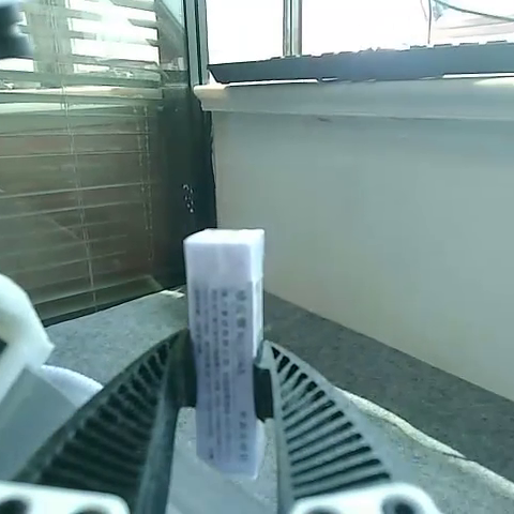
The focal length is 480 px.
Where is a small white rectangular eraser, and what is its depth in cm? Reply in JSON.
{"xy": [226, 343], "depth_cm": 11.9}
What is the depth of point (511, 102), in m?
0.327
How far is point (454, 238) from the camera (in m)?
0.415
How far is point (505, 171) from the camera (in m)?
0.368
